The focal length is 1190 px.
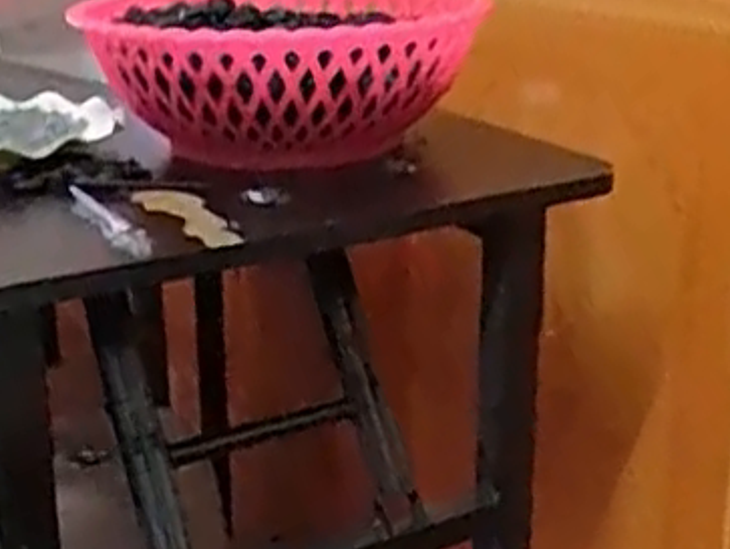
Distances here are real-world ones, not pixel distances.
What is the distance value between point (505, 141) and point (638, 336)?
15.67 inches

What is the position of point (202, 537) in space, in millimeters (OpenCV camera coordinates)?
(-204, 329, 1496)

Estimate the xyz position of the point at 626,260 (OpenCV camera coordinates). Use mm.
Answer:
(255, -14, 1185)

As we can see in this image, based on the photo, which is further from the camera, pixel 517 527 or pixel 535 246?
pixel 517 527

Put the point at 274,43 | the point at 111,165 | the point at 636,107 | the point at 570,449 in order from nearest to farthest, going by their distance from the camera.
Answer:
the point at 274,43 < the point at 111,165 < the point at 636,107 < the point at 570,449

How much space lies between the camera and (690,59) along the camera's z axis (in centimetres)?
103.9

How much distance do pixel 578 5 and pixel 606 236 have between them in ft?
0.762

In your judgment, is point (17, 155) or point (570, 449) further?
point (570, 449)

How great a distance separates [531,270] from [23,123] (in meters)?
0.428

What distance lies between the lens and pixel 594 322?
4.046 ft

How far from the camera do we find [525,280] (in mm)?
819

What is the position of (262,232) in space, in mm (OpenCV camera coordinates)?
(-60, -25, 696)

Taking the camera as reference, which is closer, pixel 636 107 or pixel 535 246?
pixel 535 246

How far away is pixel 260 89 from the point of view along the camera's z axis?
76.0 cm

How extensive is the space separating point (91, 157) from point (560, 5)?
0.486 m

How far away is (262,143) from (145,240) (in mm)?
164

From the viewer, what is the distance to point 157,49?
2.522 ft

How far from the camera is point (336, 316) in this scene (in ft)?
2.732

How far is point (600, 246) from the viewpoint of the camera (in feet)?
3.896

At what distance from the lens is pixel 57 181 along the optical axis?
799 millimetres

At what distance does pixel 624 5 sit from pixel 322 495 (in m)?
0.710

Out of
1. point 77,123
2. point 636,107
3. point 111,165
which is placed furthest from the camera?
point 636,107

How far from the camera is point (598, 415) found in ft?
4.133
